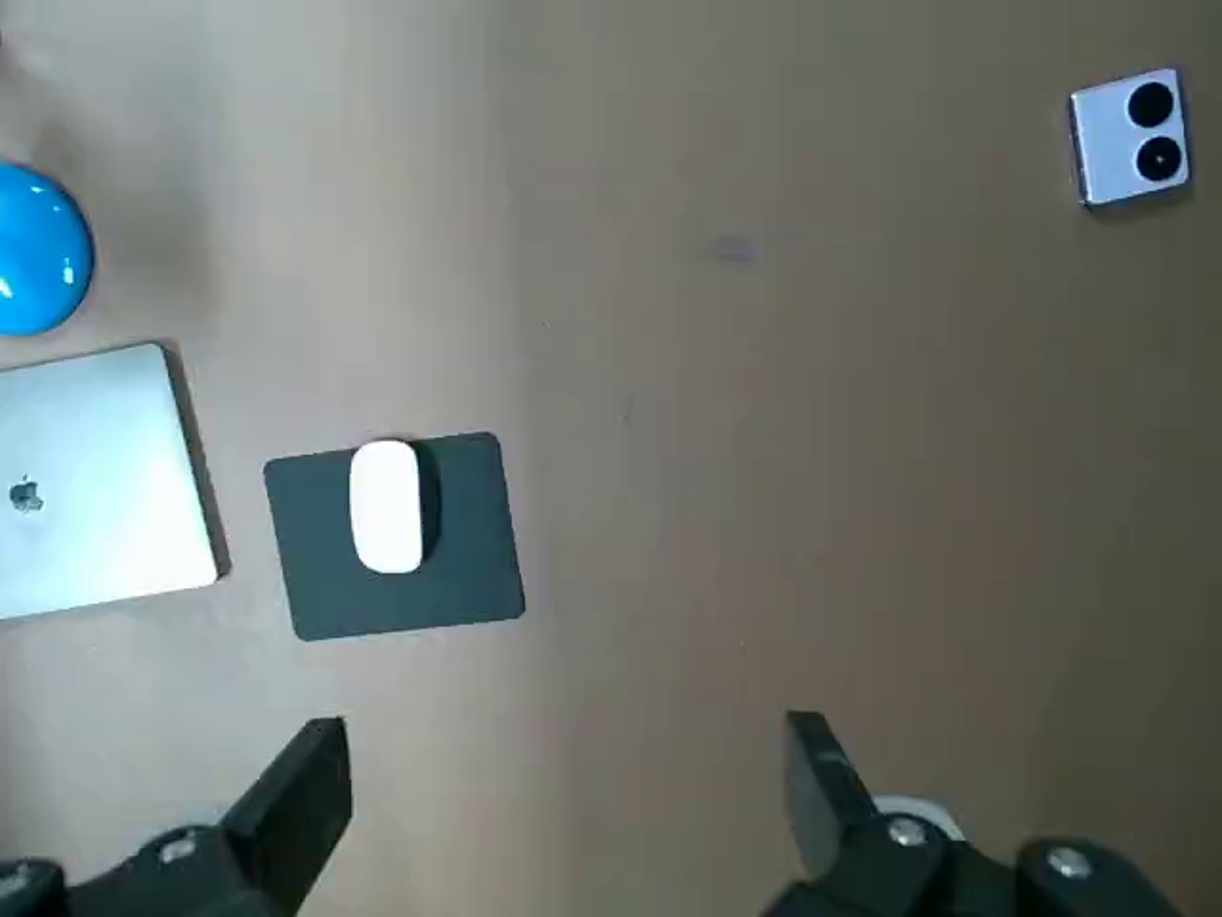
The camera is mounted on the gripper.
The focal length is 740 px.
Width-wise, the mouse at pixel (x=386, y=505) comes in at six centimetres.
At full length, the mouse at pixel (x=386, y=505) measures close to eleven centimetres.
